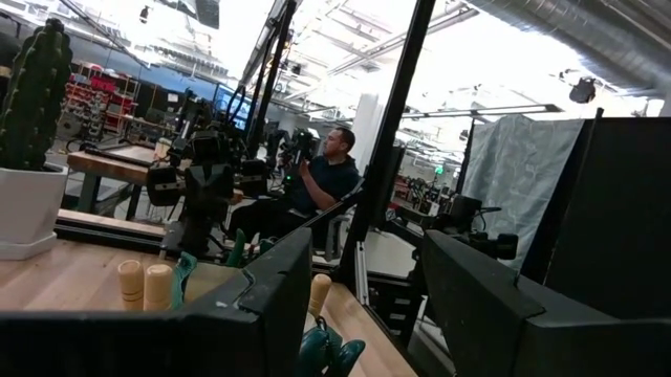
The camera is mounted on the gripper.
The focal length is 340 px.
1. How far is the wooden handle at (159,271) from the end effector fingertips?
[A] 20.5 inches [B] 11.9 inches [C] 6.9 inches
C
